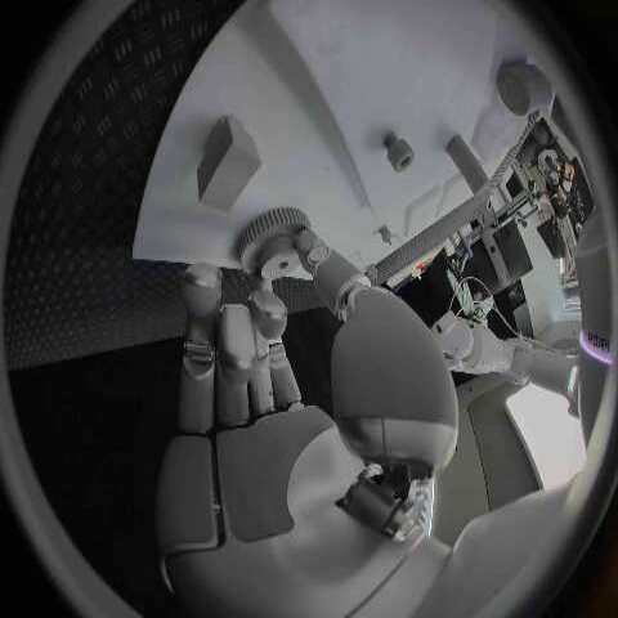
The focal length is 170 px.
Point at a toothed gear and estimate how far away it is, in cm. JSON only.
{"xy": [286, 222], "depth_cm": 10.5}
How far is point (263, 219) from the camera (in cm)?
10.3
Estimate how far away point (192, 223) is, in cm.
8.3
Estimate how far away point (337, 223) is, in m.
0.157
